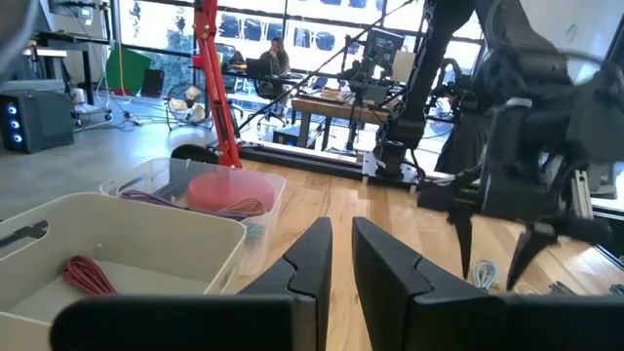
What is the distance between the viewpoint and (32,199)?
2.016 metres

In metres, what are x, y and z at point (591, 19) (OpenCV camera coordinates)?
(3.101, -1.785, 3.504)

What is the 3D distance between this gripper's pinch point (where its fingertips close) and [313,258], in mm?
37

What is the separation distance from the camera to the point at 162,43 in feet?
14.420

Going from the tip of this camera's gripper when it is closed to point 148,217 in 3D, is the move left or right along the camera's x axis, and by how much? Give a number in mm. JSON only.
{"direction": "left", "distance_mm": 182}

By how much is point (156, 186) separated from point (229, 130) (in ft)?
0.460

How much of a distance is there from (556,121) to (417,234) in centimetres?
27.3

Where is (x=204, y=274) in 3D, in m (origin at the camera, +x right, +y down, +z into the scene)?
(-0.117, 0.102, 0.336)

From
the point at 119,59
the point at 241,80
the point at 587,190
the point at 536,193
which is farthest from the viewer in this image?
the point at 119,59

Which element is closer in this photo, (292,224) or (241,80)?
(292,224)

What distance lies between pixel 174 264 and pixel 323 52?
411.5 cm

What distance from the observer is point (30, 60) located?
297.5 cm

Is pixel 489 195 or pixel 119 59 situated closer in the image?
pixel 489 195

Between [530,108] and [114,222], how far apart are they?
0.453 meters

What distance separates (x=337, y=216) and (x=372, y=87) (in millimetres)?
1702

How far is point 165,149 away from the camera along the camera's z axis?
3.239 meters

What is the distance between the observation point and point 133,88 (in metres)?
4.529

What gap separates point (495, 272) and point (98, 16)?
4.375 metres

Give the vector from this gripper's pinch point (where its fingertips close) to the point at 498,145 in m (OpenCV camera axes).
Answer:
(0.189, -0.054, 0.228)

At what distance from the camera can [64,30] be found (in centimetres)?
331.7

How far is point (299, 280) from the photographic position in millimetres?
64

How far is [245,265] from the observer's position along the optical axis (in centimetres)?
36.3

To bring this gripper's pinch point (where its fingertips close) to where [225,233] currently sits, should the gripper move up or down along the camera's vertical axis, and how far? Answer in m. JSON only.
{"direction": "down", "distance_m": 0.036}

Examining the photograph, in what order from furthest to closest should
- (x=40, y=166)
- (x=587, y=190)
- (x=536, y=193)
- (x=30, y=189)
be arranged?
1. (x=40, y=166)
2. (x=30, y=189)
3. (x=587, y=190)
4. (x=536, y=193)

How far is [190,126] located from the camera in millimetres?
3891

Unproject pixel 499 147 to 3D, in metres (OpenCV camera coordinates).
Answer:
(0.199, -0.033, 0.336)

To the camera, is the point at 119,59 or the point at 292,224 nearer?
the point at 292,224
